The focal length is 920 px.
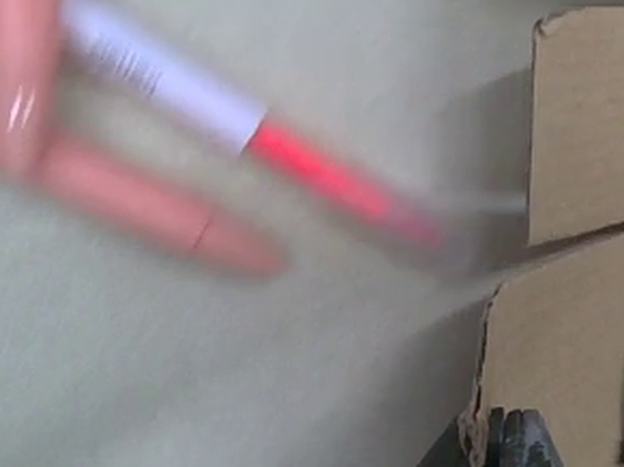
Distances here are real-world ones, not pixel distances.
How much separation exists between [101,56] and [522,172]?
0.09 metres

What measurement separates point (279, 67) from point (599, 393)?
0.324ft

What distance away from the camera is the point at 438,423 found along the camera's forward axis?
20.8cm

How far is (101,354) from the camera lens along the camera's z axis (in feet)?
0.63

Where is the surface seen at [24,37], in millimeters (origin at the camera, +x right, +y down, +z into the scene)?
(-43, -31, 161)

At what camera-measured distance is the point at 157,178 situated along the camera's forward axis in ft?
0.61

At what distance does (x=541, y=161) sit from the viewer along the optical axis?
18.4 cm

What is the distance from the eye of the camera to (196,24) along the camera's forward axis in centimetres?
18.3

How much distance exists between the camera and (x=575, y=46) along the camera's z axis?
0.18 meters

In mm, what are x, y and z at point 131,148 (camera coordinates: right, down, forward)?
(-32, -15, 185)

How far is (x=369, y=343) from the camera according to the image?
0.20 meters

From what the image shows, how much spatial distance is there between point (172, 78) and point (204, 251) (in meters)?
0.03

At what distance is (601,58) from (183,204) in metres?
0.09

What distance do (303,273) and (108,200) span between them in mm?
40

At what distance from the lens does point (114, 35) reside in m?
0.17

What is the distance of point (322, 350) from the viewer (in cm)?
20.0

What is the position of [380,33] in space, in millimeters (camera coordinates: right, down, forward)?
(14, -40, 189)

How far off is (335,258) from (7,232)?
0.06m
